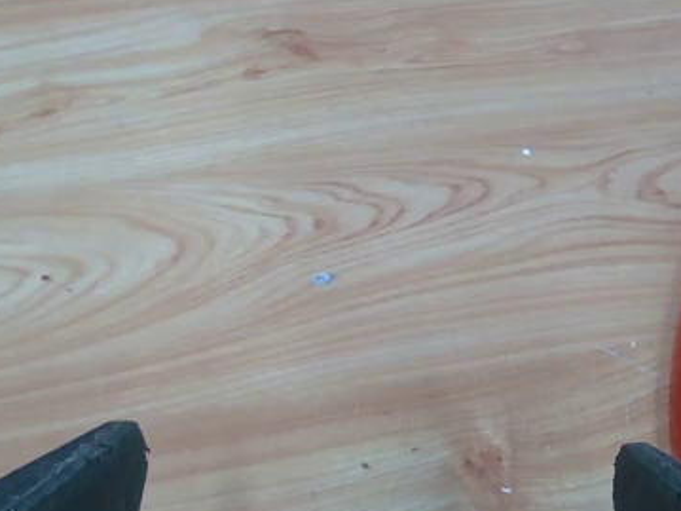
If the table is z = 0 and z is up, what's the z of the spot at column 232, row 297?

0.0 cm

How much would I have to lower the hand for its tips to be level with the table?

6.9 cm

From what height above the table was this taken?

20.8 cm

